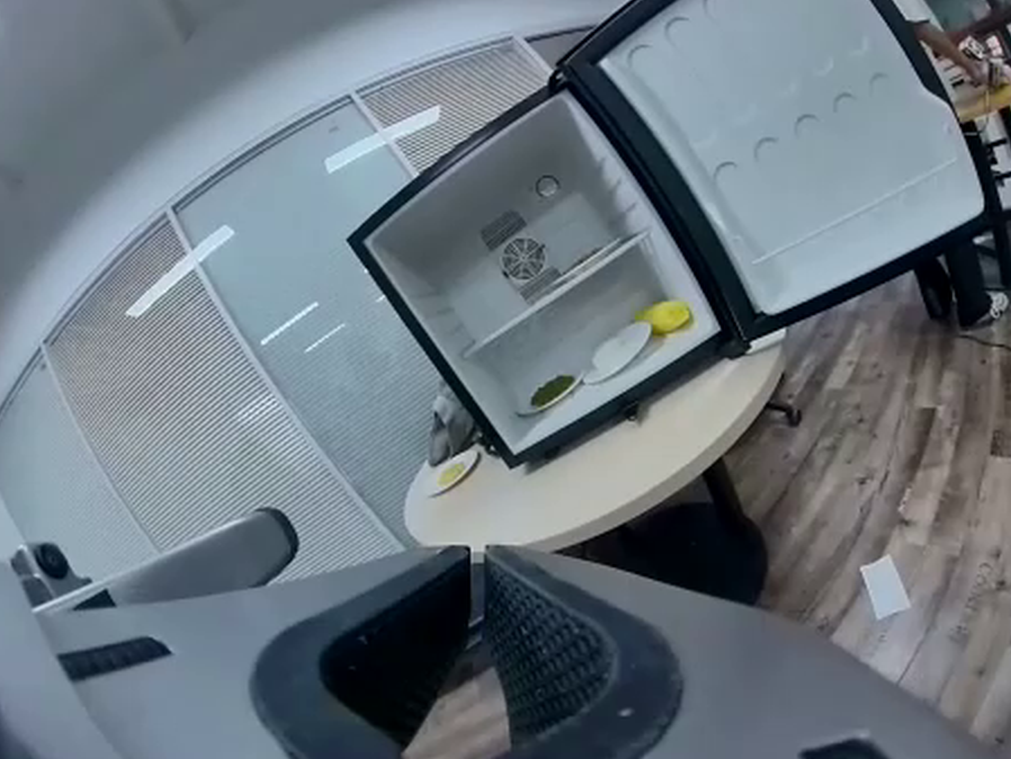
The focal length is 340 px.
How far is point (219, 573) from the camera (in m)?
0.094
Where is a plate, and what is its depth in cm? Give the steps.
Location: (620, 350)
Edge pixels: (585, 376), (652, 326)
Size in pixels = sqrt((652 - 585)^2 + (376 - 326)^2) = 84 px
Real size: about 14.1 cm
Distance from the camera = focal length * real size / size in pixels = 340 * 14.1 / 84 = 57.1 cm
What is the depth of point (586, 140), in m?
0.423
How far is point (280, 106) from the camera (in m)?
1.391
